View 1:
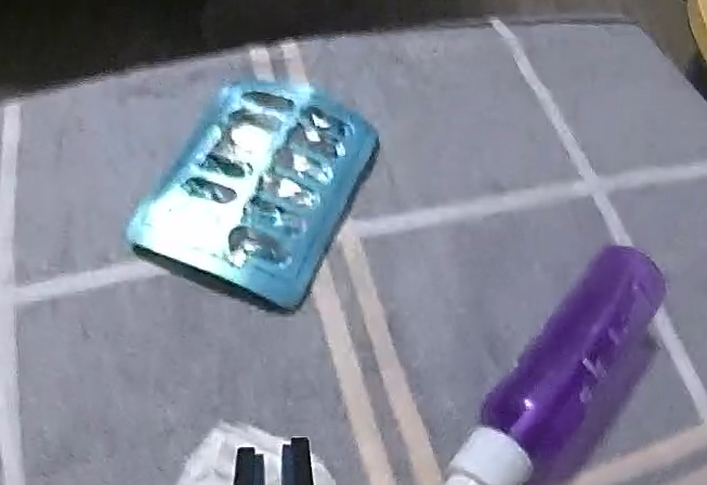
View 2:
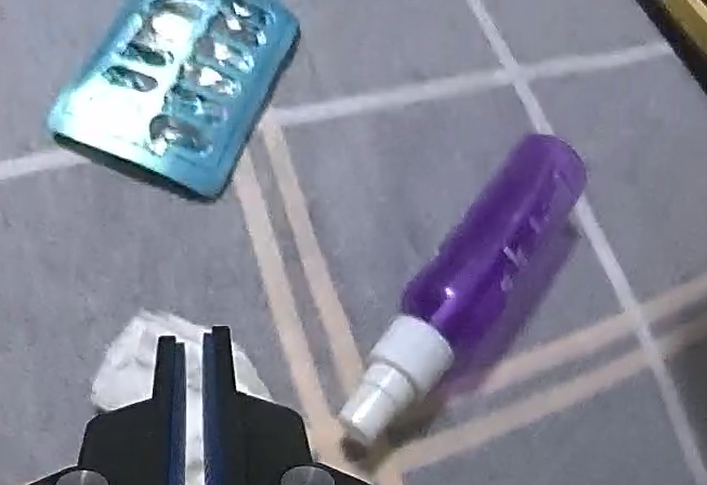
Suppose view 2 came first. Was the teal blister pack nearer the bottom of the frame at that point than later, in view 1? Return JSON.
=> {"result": "no"}
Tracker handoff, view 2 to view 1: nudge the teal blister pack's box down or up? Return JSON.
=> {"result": "down"}
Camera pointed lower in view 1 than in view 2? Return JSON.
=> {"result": "no"}
